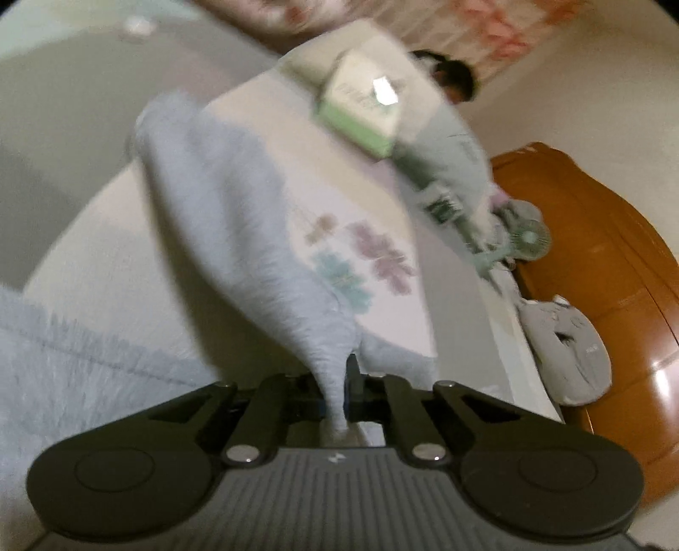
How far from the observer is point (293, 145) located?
387 millimetres

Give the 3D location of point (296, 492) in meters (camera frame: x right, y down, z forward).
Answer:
(-0.008, 0.040, 0.051)

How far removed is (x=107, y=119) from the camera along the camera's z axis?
0.180 m

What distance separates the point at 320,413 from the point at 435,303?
34.6cm

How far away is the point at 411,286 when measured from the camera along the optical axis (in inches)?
15.47

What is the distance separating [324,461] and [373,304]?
0.822 ft

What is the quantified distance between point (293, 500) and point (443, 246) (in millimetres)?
613

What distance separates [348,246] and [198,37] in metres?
0.494

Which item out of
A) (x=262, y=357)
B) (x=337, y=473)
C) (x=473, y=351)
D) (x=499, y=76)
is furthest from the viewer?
(x=499, y=76)

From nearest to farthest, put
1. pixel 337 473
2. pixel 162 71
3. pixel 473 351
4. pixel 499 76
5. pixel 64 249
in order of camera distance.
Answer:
pixel 337 473
pixel 64 249
pixel 162 71
pixel 473 351
pixel 499 76

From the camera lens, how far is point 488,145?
1928mm

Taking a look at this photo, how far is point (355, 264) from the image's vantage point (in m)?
0.329

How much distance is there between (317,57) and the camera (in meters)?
0.571

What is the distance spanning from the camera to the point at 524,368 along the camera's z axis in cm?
58.8

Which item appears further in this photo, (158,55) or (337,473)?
(158,55)

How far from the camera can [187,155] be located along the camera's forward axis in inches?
6.67

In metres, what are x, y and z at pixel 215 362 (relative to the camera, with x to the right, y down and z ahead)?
(-0.063, 0.040, 0.156)

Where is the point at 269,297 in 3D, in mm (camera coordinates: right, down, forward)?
(-32, 5, 149)

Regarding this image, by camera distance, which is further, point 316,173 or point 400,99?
point 400,99

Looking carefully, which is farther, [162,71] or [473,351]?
[473,351]

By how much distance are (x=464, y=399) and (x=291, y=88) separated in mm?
641

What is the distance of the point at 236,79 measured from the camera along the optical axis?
391mm

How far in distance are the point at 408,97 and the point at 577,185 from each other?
1068mm
